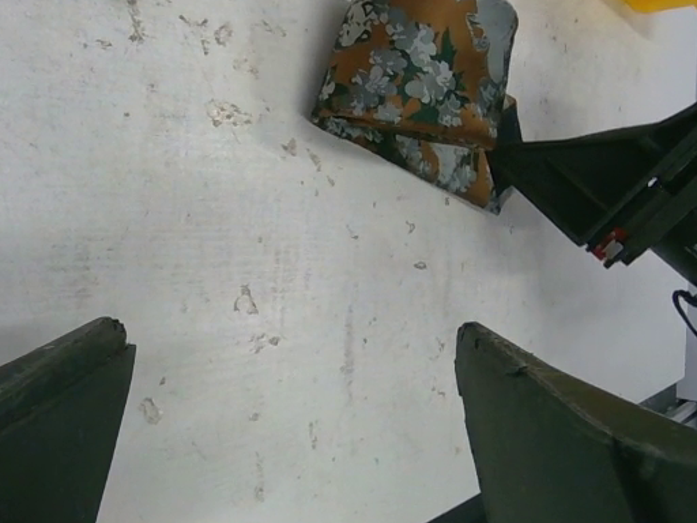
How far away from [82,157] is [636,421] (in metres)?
0.186

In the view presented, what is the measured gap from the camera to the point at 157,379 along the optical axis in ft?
0.738

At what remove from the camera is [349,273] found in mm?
299

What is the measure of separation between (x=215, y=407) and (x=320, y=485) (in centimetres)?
8.0

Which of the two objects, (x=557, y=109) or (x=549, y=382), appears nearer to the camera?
(x=549, y=382)

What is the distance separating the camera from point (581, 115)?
18.94 inches

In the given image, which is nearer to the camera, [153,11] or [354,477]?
[153,11]

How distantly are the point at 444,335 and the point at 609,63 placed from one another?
30.8cm

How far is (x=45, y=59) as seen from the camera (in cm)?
19.0

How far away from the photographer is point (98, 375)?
12.3 centimetres

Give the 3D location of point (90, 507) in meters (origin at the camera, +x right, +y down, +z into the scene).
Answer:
(-0.054, 0.051, 0.119)

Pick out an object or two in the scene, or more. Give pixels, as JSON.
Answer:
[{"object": "tie", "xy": [424, 74]}]

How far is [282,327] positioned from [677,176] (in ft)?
0.709

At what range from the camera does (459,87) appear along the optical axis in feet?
0.841

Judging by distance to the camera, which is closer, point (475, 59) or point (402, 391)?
point (475, 59)

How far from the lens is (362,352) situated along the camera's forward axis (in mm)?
309

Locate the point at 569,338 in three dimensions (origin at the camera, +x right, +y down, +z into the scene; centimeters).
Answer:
(17.7, 6.2, 48.5)

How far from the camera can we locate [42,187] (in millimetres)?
191
